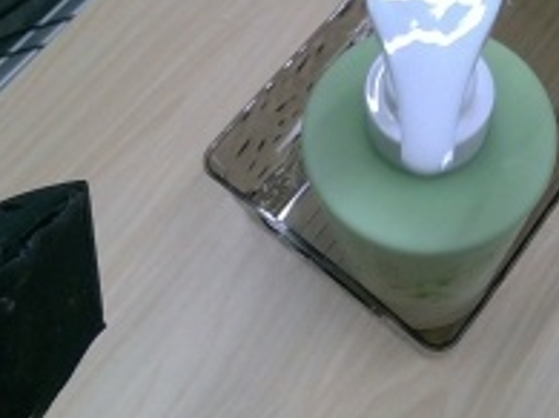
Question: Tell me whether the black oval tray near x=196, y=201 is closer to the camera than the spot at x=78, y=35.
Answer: No black oval tray in view, so I can't say.

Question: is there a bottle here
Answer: Yes.

